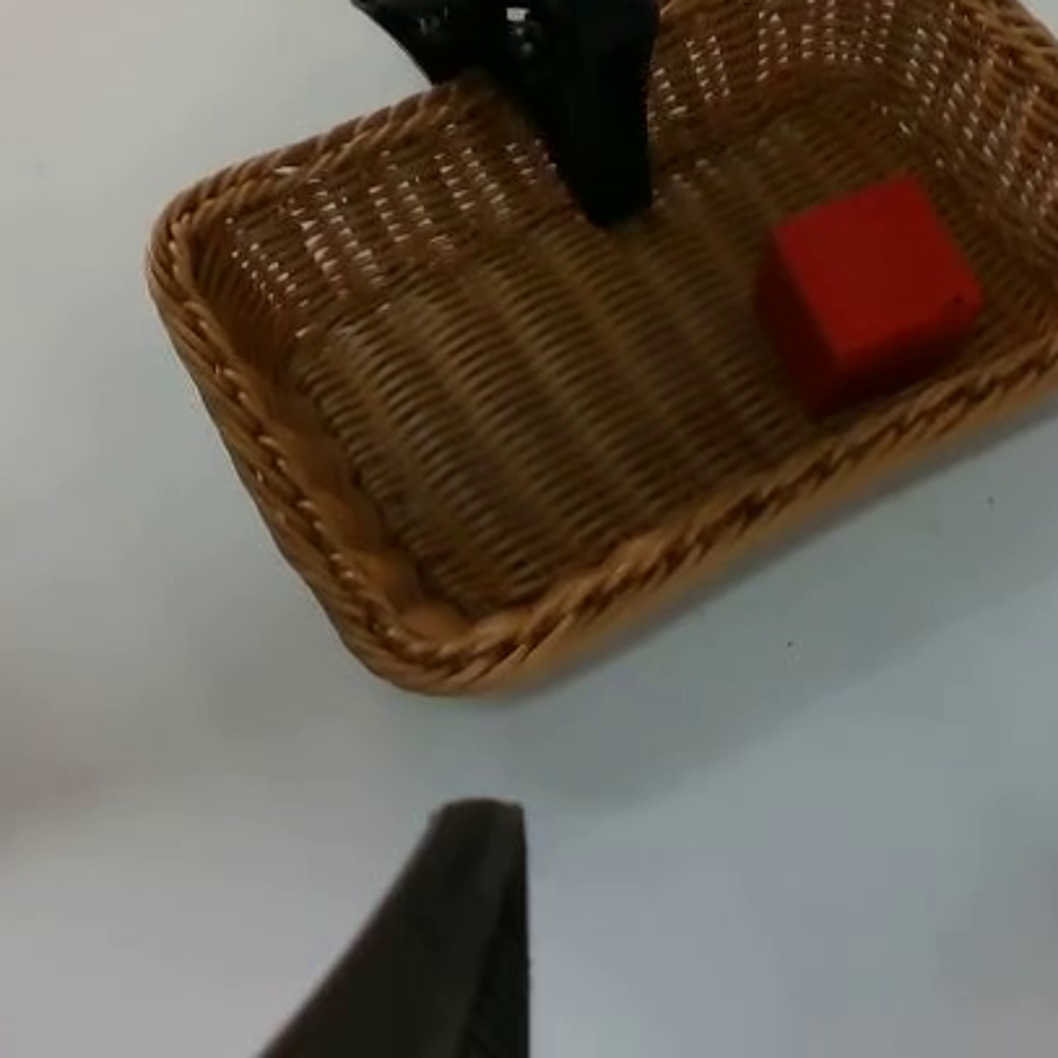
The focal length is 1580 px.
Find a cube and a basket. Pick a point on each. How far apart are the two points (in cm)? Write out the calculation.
Cube: at (866, 292), depth ≈ 47.7 cm
Basket: at (414, 619), depth ≈ 44.6 cm
Gap across the image ≈ 16.4 cm
Depth gap = 47.7 − 44.6 = 3.1 cm
Distance = √(gap across the image² + depth gap²) = √(16.4² + 3.1²) = 16.7 cm
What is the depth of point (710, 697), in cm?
48.3
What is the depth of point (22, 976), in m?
0.44
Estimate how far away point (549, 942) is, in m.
0.45
